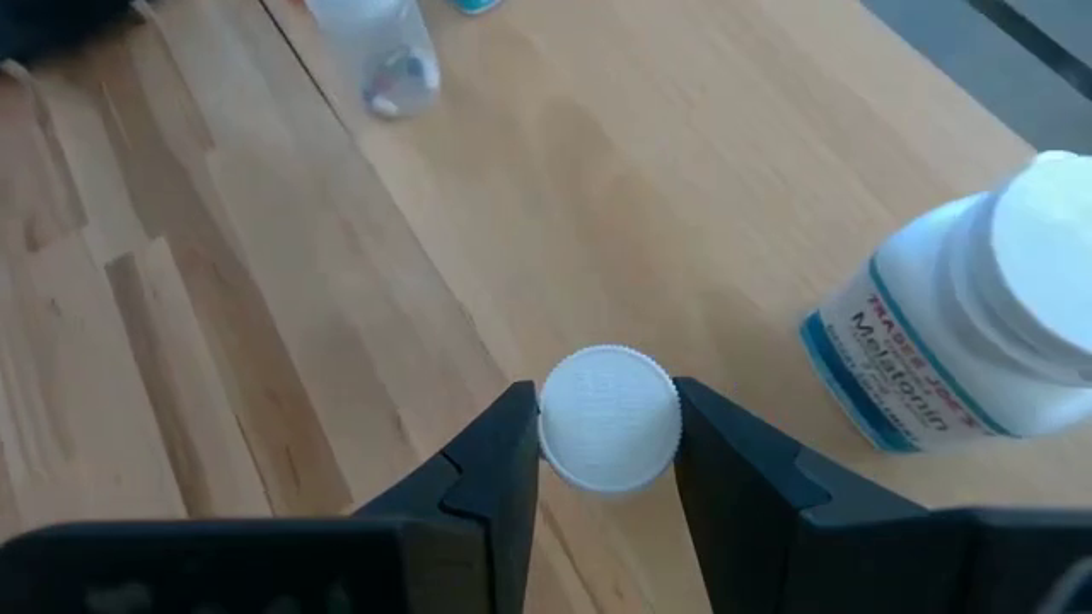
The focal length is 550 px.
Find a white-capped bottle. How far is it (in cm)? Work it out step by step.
Location: (608, 420)
Endpoints: (609, 345), (609, 493)
Size in pixels = 493 - 345 = 148 px
True size ≈ 2.6 cm
Depth = focal length × true size / size in pixels = 550 × 2.6 / 148 = 9.7 cm
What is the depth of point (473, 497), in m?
0.062
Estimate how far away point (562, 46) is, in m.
0.224
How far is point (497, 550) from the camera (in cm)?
6.4
